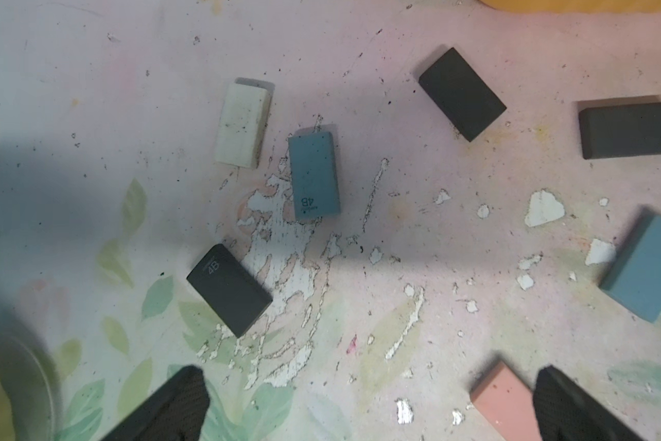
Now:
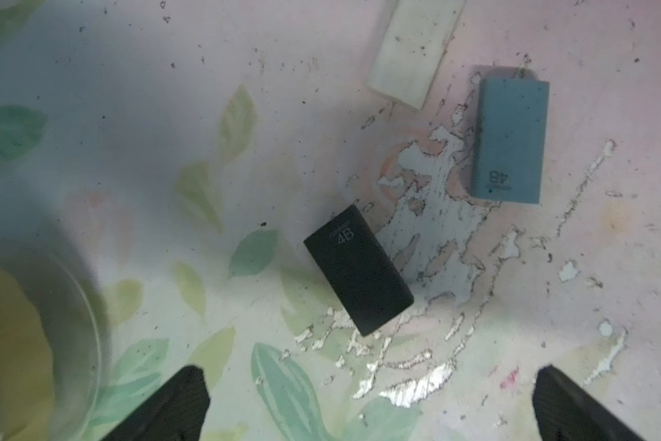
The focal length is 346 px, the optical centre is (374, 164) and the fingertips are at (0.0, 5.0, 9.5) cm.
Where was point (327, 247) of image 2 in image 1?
[202, 278]
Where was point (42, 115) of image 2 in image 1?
out of view
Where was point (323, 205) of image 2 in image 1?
[201, 249]
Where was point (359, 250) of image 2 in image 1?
[226, 276]
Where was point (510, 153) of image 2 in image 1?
[312, 183]
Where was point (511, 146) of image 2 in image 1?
[312, 179]
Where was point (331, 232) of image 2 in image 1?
[203, 267]
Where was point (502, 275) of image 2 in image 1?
[332, 269]
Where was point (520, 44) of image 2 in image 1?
[313, 108]
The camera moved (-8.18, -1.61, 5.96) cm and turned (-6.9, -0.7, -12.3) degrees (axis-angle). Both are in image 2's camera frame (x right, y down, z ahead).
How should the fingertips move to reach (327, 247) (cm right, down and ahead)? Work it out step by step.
Match in image 1: (202, 278)
Lens distortion: small
Corrected for the turn = (202, 278) rotated by (6.9, 0.7, 12.3) degrees = (196, 196)
Disparity in x = 196 - 327 = -131 px
Pixels from centre = 196 - 374 = -178 px
Depth = (focal length * move right - pixels from centre * move ahead) / disparity = (346 * (-8.18) - (-178) * 5.96) / (-131) = (-2830.28 - (-1060.88)) / (-131) = -1769.4 / (-131) = 13.5 cm
Right of the camera: about -1.8 cm
Down from the camera: about 3.0 cm
From the fingertips = (right, down, depth) - fingertips = (-1.8, 3.0, 13.5) - (0.0, 5.0, 9.5) = (-1.8, -2.0, 4.0) cm
Is that point where the fingertips would close? no
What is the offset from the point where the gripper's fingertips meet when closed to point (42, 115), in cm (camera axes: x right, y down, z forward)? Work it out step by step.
Match in image 1: out of view, so can't triangulate
Estimated depth: about 16.1 cm
Right of the camera = (x - centre x) * depth / focal length = (42 - 374) * 16.1 / 346 = -15.4 cm
Down from the camera = (y - centre y) * depth / focal length = (115 - 164) * 16.1 / 346 = -2.3 cm
From the fingertips = (right, down, depth) - fingertips = (-15.4, -2.3, 16.1) - (0.0, 5.0, 9.5) = (-15.4, -7.3, 6.6) cm
Is that point where the fingertips would close? no
